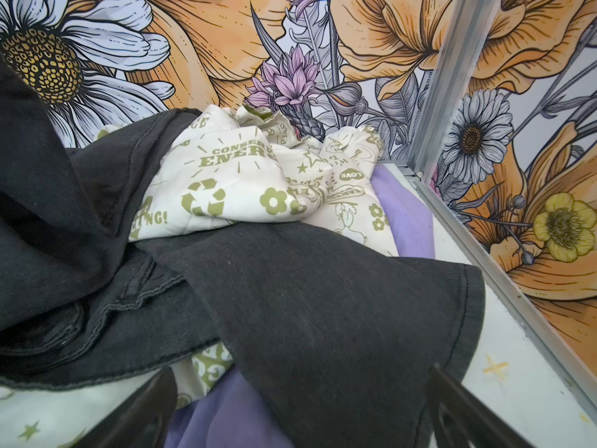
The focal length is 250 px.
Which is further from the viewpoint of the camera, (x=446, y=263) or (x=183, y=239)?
(x=446, y=263)

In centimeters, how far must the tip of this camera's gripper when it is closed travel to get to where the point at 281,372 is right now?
3.1

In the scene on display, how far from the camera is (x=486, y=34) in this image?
0.342 metres

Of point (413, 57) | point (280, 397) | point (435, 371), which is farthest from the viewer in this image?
point (413, 57)

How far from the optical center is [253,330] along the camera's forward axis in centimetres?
12.3

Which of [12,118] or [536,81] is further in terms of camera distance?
[536,81]

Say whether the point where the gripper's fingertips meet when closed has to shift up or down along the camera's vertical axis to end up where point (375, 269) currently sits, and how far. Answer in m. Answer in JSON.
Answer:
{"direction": "up", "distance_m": 0.023}

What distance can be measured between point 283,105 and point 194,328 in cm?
35.5

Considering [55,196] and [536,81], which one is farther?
[536,81]

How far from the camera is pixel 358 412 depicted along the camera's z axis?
0.131m

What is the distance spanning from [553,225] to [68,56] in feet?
1.997

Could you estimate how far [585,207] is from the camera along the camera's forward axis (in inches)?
9.40

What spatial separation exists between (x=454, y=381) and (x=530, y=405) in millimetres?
166

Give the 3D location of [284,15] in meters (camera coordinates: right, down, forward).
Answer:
(-0.018, -0.252, 0.340)

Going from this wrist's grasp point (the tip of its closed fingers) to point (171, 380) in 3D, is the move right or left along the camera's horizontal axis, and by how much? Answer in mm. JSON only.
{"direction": "left", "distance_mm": 45}

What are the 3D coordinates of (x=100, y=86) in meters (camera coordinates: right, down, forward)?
(-0.276, -0.179, 0.362)

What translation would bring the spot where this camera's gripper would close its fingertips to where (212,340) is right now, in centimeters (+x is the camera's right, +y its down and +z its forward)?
(-4.5, 0.2, 3.9)

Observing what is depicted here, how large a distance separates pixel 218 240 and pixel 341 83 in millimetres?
344

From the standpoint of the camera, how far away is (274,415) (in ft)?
0.348

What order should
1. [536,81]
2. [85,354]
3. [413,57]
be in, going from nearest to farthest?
1. [85,354]
2. [536,81]
3. [413,57]

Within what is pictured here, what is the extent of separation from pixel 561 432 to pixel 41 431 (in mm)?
300

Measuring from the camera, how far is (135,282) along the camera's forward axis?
144 millimetres

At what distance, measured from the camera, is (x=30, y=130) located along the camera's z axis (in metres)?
0.129

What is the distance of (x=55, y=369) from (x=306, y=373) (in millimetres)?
130

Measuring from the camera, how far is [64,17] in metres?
0.317

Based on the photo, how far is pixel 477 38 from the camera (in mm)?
349

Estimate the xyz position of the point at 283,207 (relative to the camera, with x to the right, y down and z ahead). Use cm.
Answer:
(-0.9, -0.9, 15.8)
